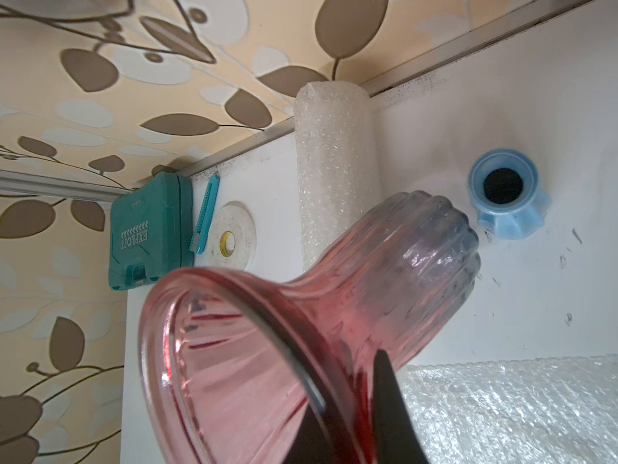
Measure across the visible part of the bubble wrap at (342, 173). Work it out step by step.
True size ≈ 9.0 cm
Opposite edges: (298, 176), (378, 171)
Size in the image = √((378 - 298)² + (176 - 171)²) = 80 px
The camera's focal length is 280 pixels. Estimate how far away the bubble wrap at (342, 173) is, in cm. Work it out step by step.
Depth = focal length · true size / size in the image = 280 · 9.0 / 80 = 31.5 cm
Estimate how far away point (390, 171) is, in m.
0.338
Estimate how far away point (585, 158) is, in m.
0.244
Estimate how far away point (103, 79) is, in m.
0.339
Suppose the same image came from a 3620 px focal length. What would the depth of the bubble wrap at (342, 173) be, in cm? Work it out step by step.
Depth = focal length · true size / size in the image = 3620 · 9.0 / 80 = 407.2 cm
